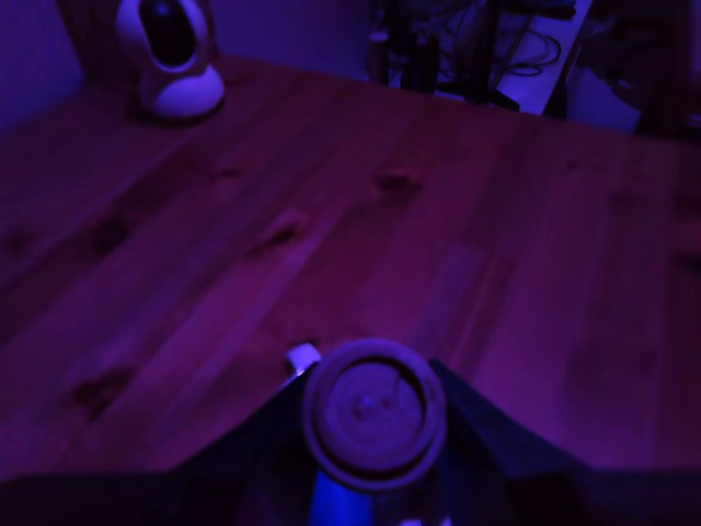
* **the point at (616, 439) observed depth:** 26.7 centimetres
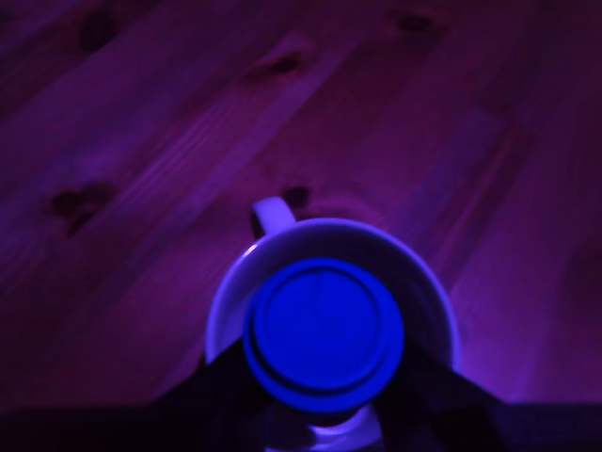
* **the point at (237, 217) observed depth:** 24.4 centimetres
